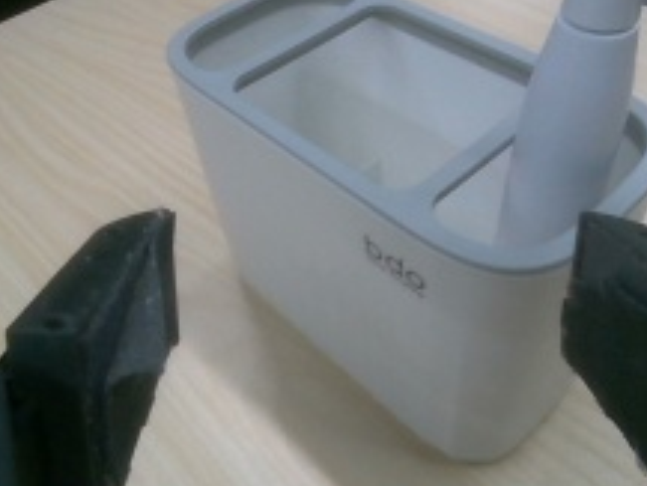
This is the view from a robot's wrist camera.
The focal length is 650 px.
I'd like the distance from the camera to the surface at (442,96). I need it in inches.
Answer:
8.8 in
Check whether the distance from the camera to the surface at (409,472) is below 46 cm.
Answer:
yes
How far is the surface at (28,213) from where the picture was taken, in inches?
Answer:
12.7 in
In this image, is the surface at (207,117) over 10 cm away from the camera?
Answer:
yes
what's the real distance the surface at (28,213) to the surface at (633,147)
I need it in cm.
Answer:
27.6 cm
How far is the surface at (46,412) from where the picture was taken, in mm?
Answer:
68 mm
